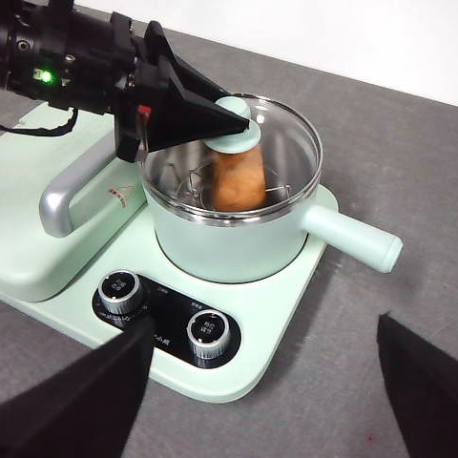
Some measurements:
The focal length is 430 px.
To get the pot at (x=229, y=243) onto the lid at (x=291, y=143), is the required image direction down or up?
up
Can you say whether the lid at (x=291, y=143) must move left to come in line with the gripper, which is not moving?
yes
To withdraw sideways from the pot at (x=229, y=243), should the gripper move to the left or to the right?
right
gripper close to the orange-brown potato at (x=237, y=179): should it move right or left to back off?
right
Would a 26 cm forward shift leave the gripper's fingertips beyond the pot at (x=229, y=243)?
yes
